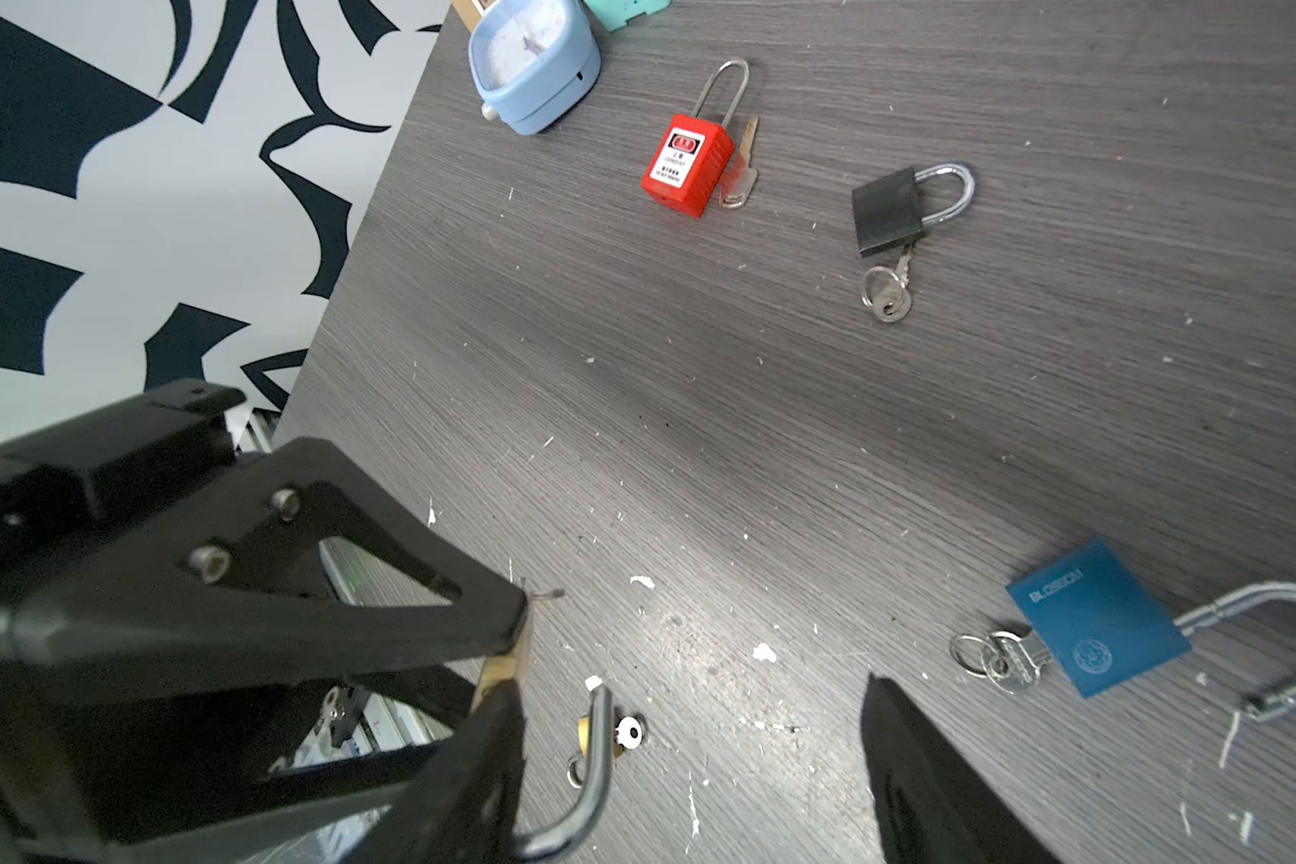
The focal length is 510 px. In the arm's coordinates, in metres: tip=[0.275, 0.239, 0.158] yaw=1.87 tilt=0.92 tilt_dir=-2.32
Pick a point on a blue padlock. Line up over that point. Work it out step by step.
Blue padlock: at (1095, 619)
Spot straight below the gripper: (882, 632)
Error right in the picture ≈ 0.072 m
Error up in the picture ≈ 0.008 m
Picture right, in the arm's axes = (cos(yaw), sin(yaw)) = (cos(1.87), sin(1.87)) = (-0.295, 0.956)
Picture up, in the arm's axes = (-sin(yaw), cos(yaw)) = (-0.956, -0.295)
Move = error right × picture right + error up × picture up = 0.072 × (-0.295, 0.956) + 0.008 × (-0.956, -0.295) = (-0.029, 0.066) m
New position = tip + move = (0.275, 0.239) + (-0.029, 0.066) = (0.246, 0.305) m
Distance to move = √((-0.029)² + 0.066²) = 0.072 m
Lined up to begin with (within 0.02 m)? 0.072 ≥ 0.02, so no
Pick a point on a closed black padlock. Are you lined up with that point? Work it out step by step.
Closed black padlock: at (887, 209)
Spot straight below the gripper: (882, 632)
Error right in the picture ≈ 0.024 m
Error up in the picture ≈ 0.170 m
Picture right, in the arm's axes = (cos(yaw), sin(yaw)) = (cos(1.87), sin(1.87)) = (-0.295, 0.956)
Picture up, in the arm's axes = (-sin(yaw), cos(yaw)) = (-0.956, -0.295)
Move = error right × picture right + error up × picture up = 0.024 × (-0.295, 0.956) + 0.170 × (-0.956, -0.295) = (-0.170, -0.027) m
New position = tip + move = (0.275, 0.239) + (-0.170, -0.027) = (0.105, 0.212) m
Distance to move = √((-0.170)² + (-0.027)²) = 0.172 m
Lined up (within 0.02 m)? 0.172 ≥ 0.02, so no
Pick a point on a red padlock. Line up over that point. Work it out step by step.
Red padlock: at (684, 164)
Spot straight below the gripper: (882, 632)
Error right in the picture ≈ -0.079 m
Error up in the picture ≈ 0.234 m
Picture right, in the arm's axes = (cos(yaw), sin(yaw)) = (cos(1.87), sin(1.87)) = (-0.295, 0.956)
Picture up, in the arm's axes = (-sin(yaw), cos(yaw)) = (-0.956, -0.295)
Move = error right × picture right + error up × picture up = -0.079 × (-0.295, 0.956) + 0.234 × (-0.956, -0.295) = (-0.200, -0.145) m
New position = tip + move = (0.275, 0.239) + (-0.200, -0.145) = (0.075, 0.094) m
Distance to move = √((-0.200)² + (-0.145)²) = 0.247 m
Lined up to begin with (within 0.02 m)? 0.247 ≥ 0.02, so no
